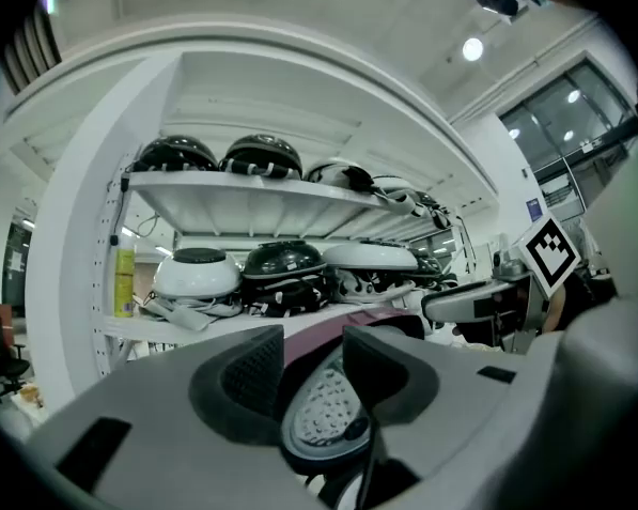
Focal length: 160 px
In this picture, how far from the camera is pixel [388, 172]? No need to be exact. 198 cm.
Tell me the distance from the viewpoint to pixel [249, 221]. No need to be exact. Its depth is about 76 cm.
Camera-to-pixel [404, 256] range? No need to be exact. Somewhere near 56 cm.
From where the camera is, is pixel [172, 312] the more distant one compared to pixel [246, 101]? No
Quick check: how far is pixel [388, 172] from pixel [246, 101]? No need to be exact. It comes to 188 cm.
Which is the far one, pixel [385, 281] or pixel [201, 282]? Pixel [385, 281] is further away.
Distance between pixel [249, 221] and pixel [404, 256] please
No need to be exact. About 71 cm apart.
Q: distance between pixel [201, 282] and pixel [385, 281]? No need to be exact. Around 57 cm, point to point.
